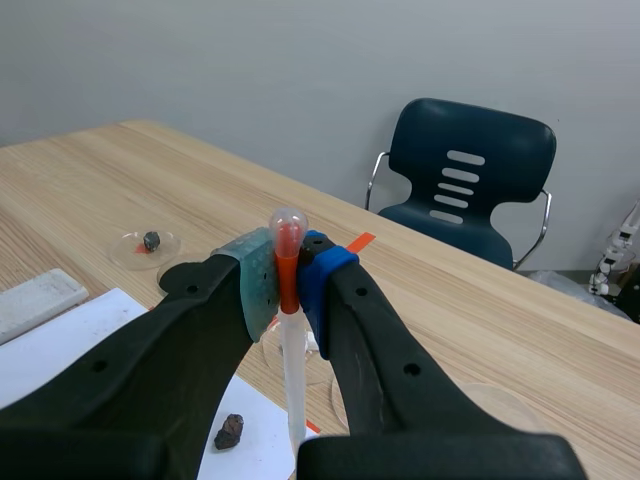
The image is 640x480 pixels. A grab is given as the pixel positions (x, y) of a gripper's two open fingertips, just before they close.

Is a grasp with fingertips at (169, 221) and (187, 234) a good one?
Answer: No

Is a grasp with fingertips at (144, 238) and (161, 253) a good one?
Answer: Yes

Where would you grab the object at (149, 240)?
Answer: [[136, 248], [168, 243]]

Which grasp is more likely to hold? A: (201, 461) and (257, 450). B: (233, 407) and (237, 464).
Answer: B

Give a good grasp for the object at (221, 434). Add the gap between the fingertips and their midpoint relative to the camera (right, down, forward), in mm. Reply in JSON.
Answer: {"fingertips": [[201, 439], [255, 430]], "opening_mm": 45, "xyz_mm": [-83, 169, 333]}

